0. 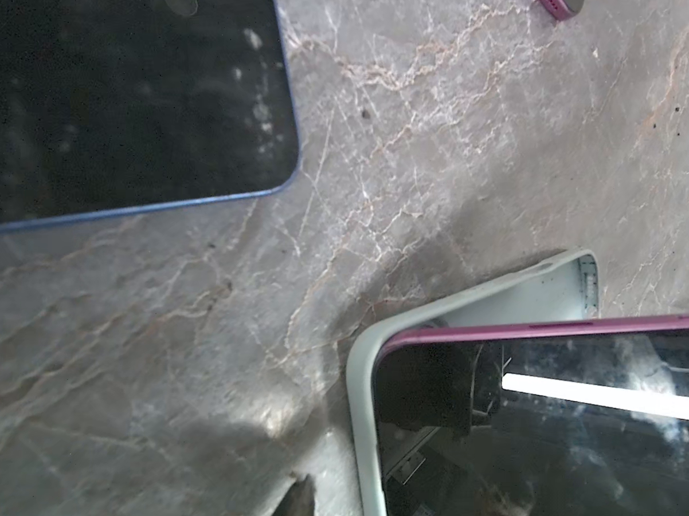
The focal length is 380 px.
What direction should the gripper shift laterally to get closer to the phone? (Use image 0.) right
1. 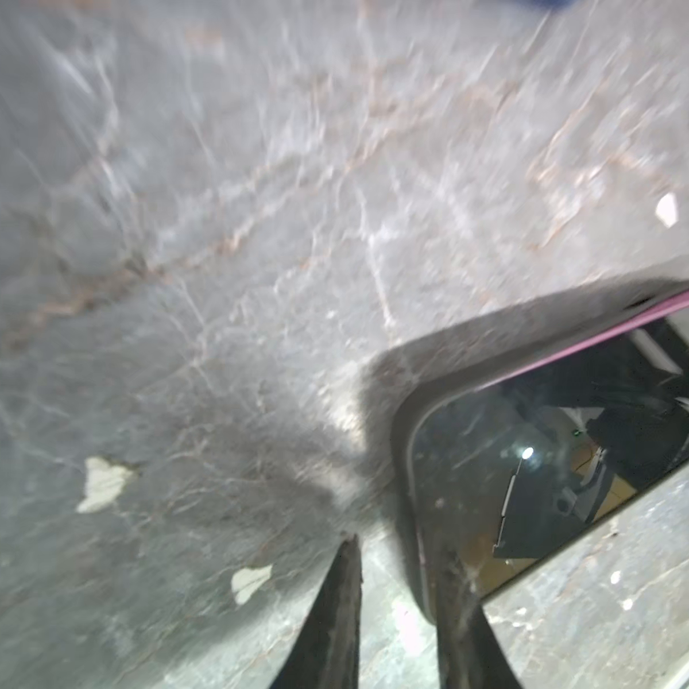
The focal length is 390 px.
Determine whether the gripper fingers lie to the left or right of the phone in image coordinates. left
